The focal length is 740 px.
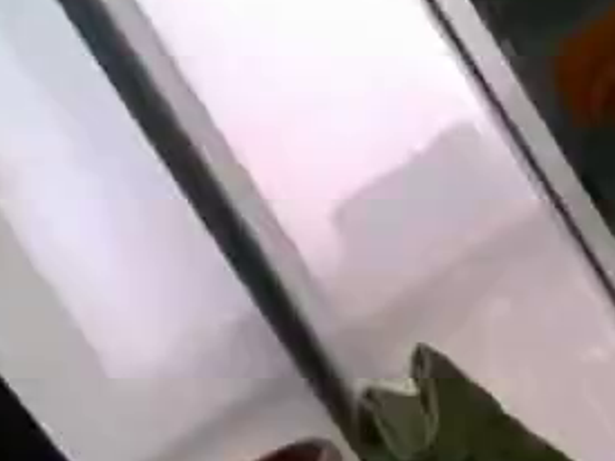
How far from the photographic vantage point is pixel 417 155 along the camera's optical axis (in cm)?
171.5

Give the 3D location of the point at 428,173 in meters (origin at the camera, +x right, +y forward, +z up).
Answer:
(0.283, 1.711, 0.131)

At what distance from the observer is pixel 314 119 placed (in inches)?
69.46

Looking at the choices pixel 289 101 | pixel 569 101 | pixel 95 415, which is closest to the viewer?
pixel 569 101

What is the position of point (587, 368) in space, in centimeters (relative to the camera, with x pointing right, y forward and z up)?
(66.1, 166.0, -32.4)

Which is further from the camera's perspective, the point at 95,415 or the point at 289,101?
the point at 95,415

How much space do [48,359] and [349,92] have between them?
105.0cm

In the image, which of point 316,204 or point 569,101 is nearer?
point 569,101

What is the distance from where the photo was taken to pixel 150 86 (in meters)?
1.855

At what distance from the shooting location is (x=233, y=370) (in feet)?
6.269

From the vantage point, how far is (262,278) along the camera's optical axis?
183.7 cm

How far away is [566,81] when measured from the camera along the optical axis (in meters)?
1.069

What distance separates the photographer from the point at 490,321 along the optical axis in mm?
1710

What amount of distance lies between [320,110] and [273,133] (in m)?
0.125

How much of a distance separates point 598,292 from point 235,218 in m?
0.883

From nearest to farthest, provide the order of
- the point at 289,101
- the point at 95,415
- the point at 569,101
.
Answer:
the point at 569,101
the point at 289,101
the point at 95,415

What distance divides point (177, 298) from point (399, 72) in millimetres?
786

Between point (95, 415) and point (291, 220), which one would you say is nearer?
point (291, 220)

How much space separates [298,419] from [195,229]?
1.789 feet

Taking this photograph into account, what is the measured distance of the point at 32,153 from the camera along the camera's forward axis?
192.6cm

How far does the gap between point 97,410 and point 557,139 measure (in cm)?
147.5

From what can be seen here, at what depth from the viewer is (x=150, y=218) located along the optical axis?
1903 mm

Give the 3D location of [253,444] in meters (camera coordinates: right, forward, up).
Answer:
(-0.137, 1.919, -0.558)
